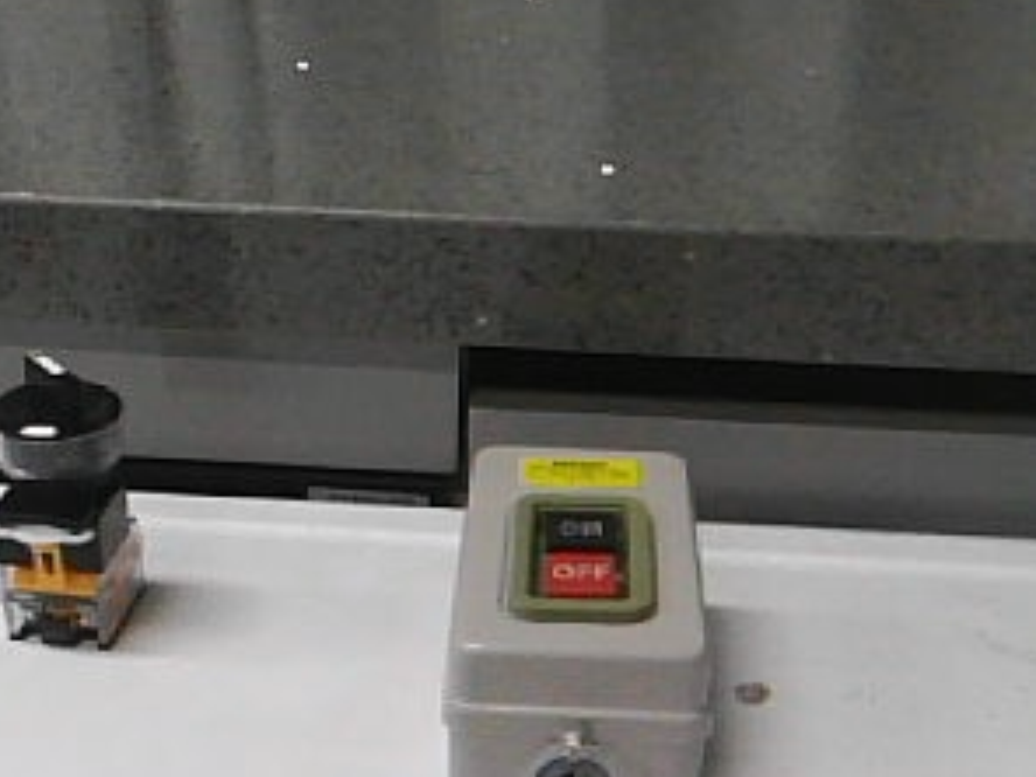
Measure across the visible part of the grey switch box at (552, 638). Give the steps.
Real span ≈ 5.5 cm
Opposite edges: (453, 638), (705, 638)
Span in the image = 705 - 453 = 252 px
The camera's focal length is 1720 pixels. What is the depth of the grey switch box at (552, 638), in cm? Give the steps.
Distance = focal length × real span / span in the image = 1720 × 5.5 / 252 = 37.5 cm
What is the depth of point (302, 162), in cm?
52.3
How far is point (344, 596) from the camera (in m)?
0.49
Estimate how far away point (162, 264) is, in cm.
49.4
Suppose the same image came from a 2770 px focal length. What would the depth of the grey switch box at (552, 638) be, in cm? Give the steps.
Distance = focal length × real span / span in the image = 2770 × 5.5 / 252 = 60.5 cm
